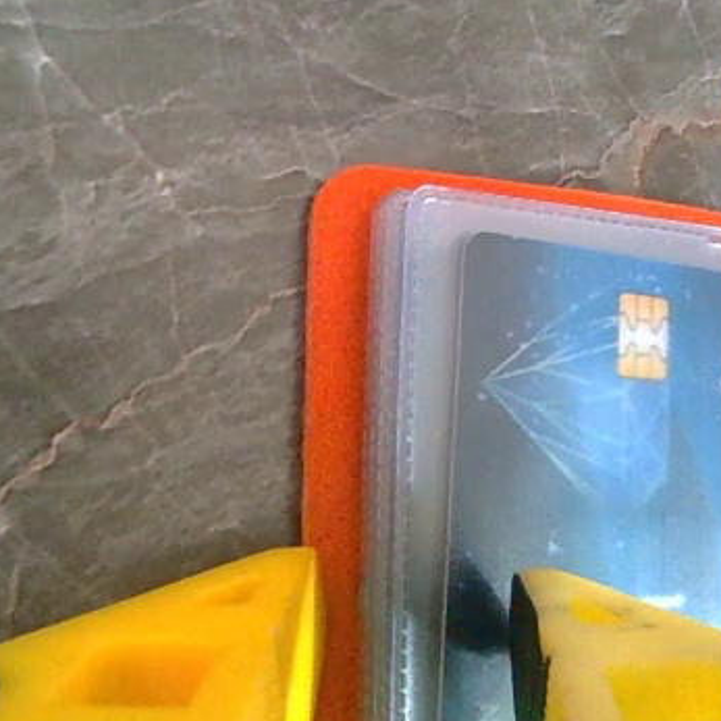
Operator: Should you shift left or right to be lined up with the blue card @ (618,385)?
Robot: Right
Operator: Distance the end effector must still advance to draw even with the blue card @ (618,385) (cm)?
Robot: Approx. 2.2 cm
